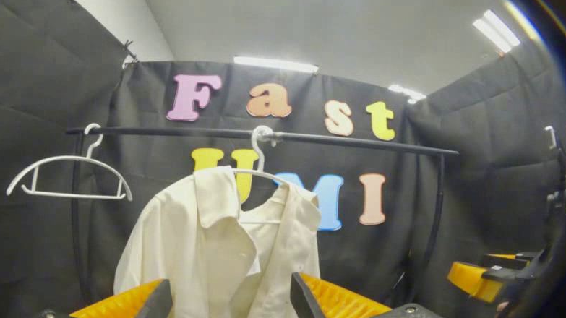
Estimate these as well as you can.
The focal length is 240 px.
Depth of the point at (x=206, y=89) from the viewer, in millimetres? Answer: 1270 millimetres
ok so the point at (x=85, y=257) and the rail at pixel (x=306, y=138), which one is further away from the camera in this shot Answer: The point at (x=85, y=257)
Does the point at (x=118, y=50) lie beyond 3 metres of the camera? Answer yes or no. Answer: No
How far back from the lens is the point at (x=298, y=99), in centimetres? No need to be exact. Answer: 137 centimetres
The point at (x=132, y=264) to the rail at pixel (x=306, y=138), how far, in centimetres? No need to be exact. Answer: 40 centimetres
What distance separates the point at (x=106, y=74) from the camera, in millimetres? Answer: 1013 millimetres
